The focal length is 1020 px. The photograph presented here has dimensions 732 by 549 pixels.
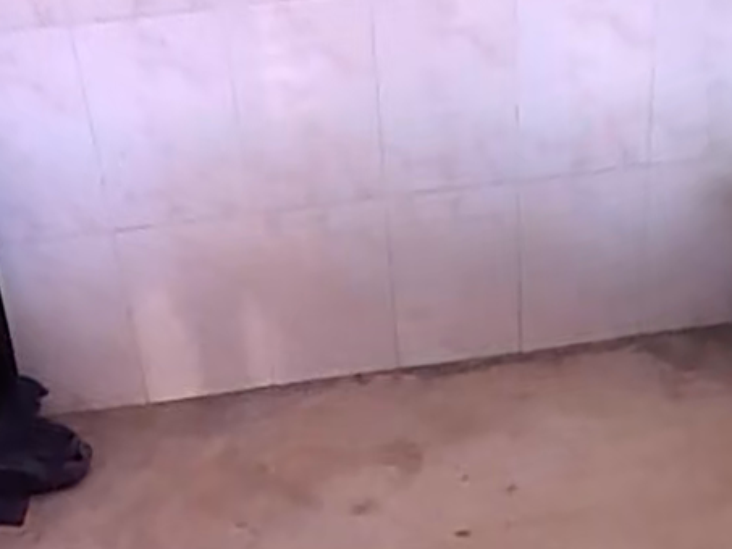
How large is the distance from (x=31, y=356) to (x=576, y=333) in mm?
821

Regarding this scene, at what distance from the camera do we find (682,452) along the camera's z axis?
4.319ft

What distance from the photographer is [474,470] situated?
136.9 cm

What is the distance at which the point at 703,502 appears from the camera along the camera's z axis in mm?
1232

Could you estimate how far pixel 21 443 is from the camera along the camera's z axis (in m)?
1.40

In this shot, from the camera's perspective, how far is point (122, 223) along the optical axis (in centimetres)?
134.4

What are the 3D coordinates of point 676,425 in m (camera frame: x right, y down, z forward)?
(0.417, 0.203, 1.380)

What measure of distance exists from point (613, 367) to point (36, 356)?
865 mm

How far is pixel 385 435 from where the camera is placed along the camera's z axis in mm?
1431

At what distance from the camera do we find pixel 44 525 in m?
1.33

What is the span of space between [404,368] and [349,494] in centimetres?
27.7

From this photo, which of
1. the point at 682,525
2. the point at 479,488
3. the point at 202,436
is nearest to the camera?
the point at 682,525

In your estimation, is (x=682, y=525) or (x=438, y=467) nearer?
(x=682, y=525)

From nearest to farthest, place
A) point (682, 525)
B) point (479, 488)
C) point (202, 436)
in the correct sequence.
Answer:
point (682, 525), point (479, 488), point (202, 436)

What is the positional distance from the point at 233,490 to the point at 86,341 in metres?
0.31

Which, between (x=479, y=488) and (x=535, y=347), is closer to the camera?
(x=479, y=488)

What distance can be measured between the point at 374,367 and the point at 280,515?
1.019 feet

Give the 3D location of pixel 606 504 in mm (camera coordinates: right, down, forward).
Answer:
(297, 284, 1267)

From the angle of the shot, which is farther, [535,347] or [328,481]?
[535,347]

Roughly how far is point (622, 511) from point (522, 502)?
0.409 ft

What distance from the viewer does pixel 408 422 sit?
1449 mm

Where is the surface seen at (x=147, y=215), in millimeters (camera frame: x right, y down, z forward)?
(-285, -77, 1332)

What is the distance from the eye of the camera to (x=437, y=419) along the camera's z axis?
1.47 metres
